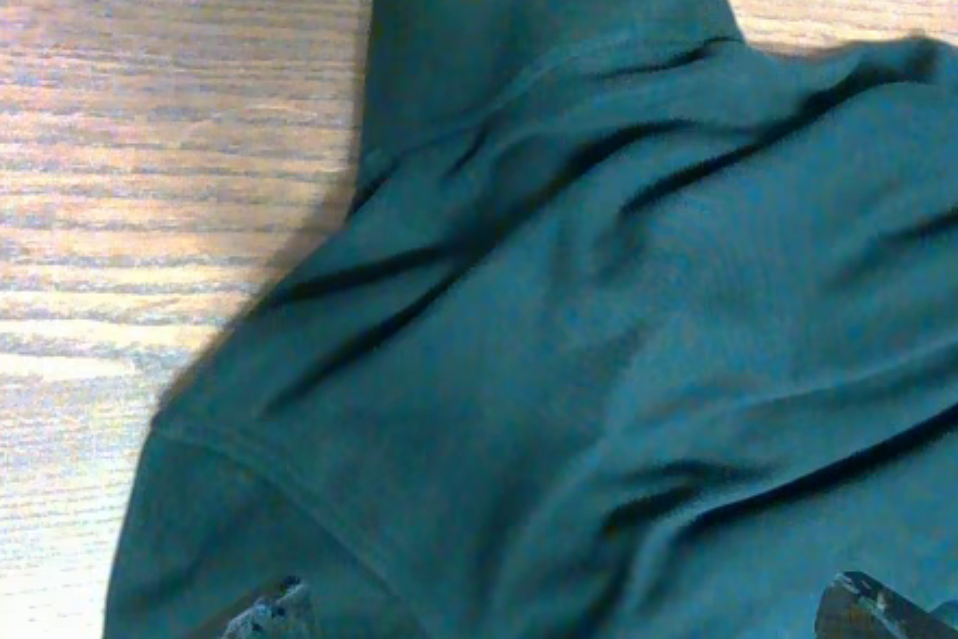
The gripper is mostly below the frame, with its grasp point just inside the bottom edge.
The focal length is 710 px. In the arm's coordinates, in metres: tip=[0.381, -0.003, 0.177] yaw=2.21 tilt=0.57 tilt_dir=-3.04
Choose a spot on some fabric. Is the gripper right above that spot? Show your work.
Fabric: pixel (730, 335)
Going straight down, the gripper lands at: (419, 462)
Offset right in the image: about 0.126 m
Offset up in the image: about 0.050 m
Image right, in the arm's axes = (cos(yaw), sin(yaw)) = (cos(2.21), sin(2.21)) = (-0.597, 0.803)
Image up, in the arm's axes = (-sin(yaw), cos(yaw)) = (-0.803, -0.597)
Move = offset right * image right + offset up * image up = 0.126 * (-0.597, 0.803) + 0.050 * (-0.803, -0.597) = (-0.115, 0.071) m
Goal = tip + move = (0.381, -0.003) + (-0.115, 0.071) = (0.266, 0.068) m
Distance to move = sqrt((-0.115)^2 + 0.071^2) = 0.135 m
Lined up (within 0.02 m)? 0.135 >= 0.02, so no
